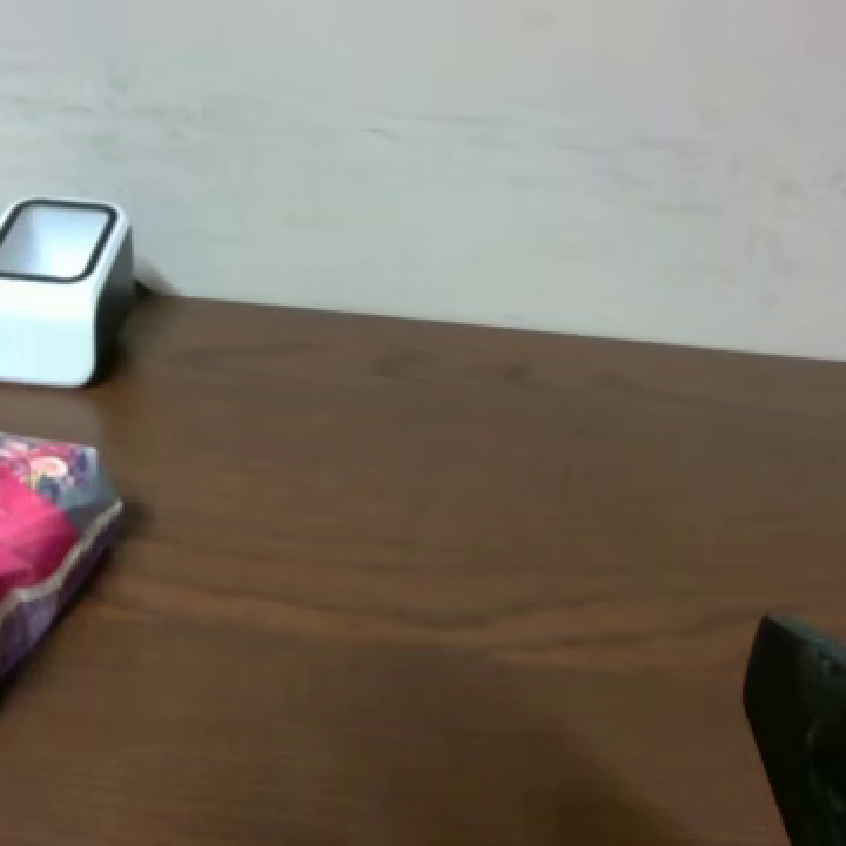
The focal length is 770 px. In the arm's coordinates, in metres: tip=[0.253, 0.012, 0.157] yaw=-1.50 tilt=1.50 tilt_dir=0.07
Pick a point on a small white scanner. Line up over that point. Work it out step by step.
Small white scanner: pixel (48, 283)
Spot straight below the gripper: below the picture
Error right in the picture: about -0.179 m
Error up in the picture: about 0.377 m
Picture right, in the arm's axes = (cos(yaw), sin(yaw)) = (cos(-1.50), sin(-1.50)) = (0.071, -0.997)
Picture up, in the arm's axes = (-sin(yaw), cos(yaw)) = (0.997, 0.071)
Move = error right * picture right + error up * picture up = -0.179 * (0.071, -0.997) + 0.377 * (0.997, 0.071) = (0.363, 0.205) m
New position = tip + move = (0.253, 0.012) + (0.363, 0.205) = (0.616, 0.217) m
Distance to move = sqrt(0.363^2 + 0.205^2) = 0.417 m
Lined up before the move (within 0.02 m)? 0.417 >= 0.02, so no
